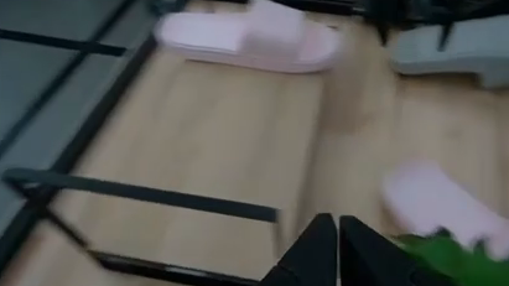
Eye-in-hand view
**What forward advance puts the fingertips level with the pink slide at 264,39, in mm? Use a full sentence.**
To be level with the pink slide at 264,39, the gripper must still advance 442 millimetres.

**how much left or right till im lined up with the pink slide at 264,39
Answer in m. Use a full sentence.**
The side offset from the fingertips to the pink slide at 264,39 works out to 0.06 metres left.

